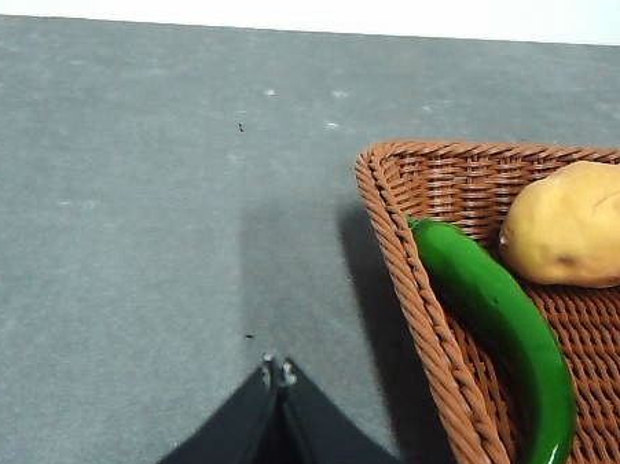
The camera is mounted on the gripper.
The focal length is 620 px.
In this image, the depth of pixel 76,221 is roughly 36.8cm.
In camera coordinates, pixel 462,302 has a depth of 30.2cm.
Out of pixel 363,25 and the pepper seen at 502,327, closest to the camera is the pepper seen at 502,327.
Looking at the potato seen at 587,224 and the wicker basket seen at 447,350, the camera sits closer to the wicker basket.
